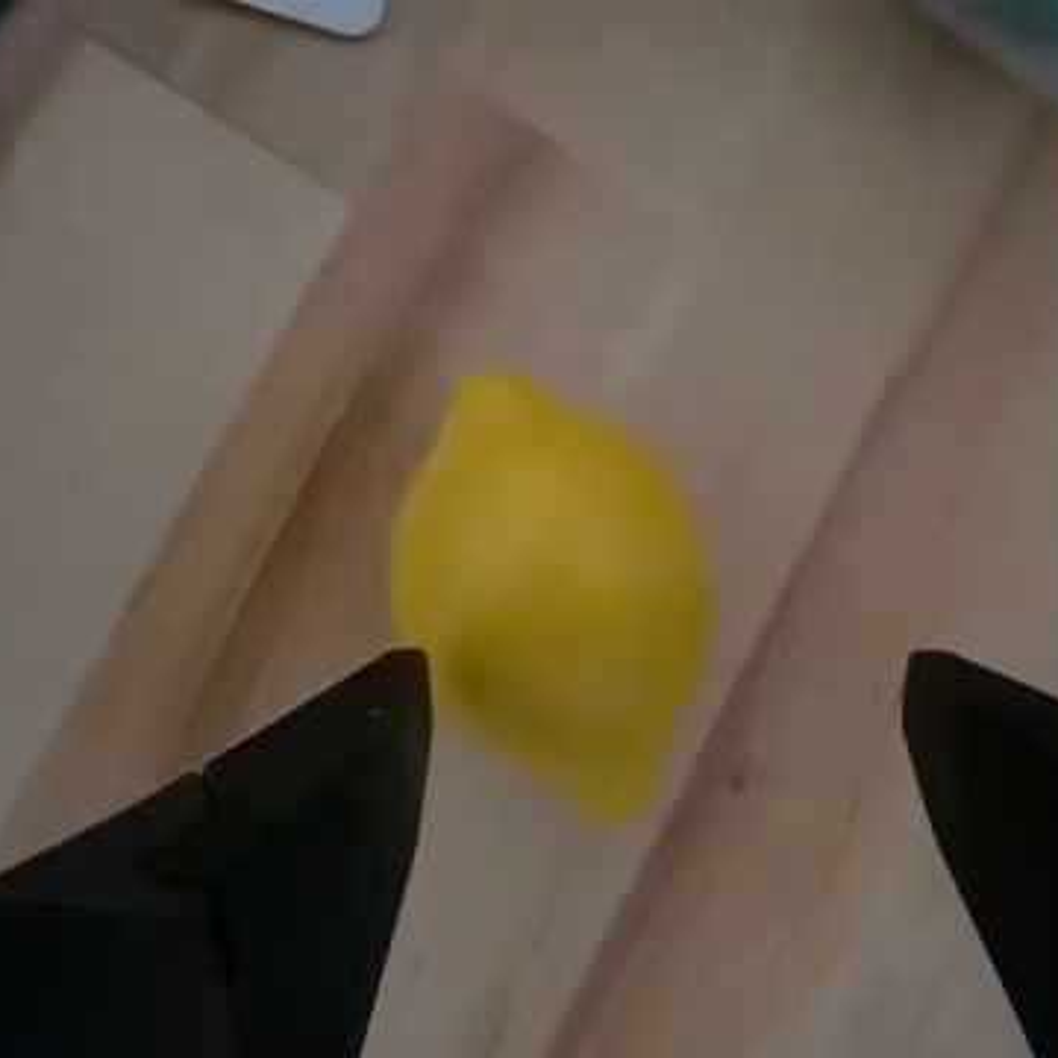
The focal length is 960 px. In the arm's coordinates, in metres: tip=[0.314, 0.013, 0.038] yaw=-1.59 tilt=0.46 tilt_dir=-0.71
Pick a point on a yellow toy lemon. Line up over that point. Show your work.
Yellow toy lemon: at (551, 568)
Going straight down, the gripper lands at: (572, 661)
Gap right in the image ≈ -0.004 m
Gap up in the image ≈ 0.014 m
Image right, in the arm's axes = (cos(yaw), sin(yaw)) = (cos(-1.59), sin(-1.59)) = (-0.019, -1.000)
Image up, in the arm's axes = (-sin(yaw), cos(yaw)) = (1.000, -0.019)
Move = gap right × image right + gap up × image up = -0.004 × (-0.019, -1.000) + 0.014 × (1.000, -0.019) = (0.014, 0.004) m
New position = tip + move = (0.314, 0.013) + (0.014, 0.004) = (0.328, 0.017) m
Distance to move = √(0.014² + 0.004²) = 0.015 m
Lined up before the move (within 0.02 m)? 0.015 < 0.02, so yes
